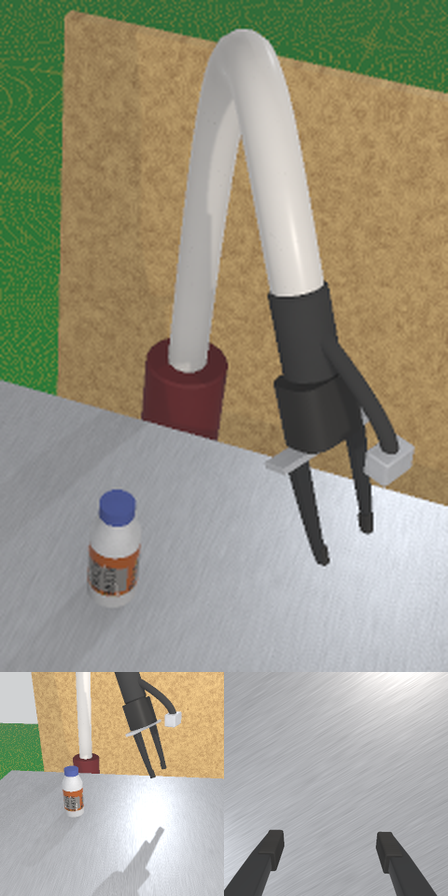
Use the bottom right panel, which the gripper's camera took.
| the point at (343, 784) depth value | 19.5 cm. |
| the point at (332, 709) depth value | 19.8 cm. |
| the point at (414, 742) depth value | 19.5 cm. |
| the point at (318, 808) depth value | 19.4 cm. |
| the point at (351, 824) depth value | 19.3 cm. |
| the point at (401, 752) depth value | 19.5 cm. |
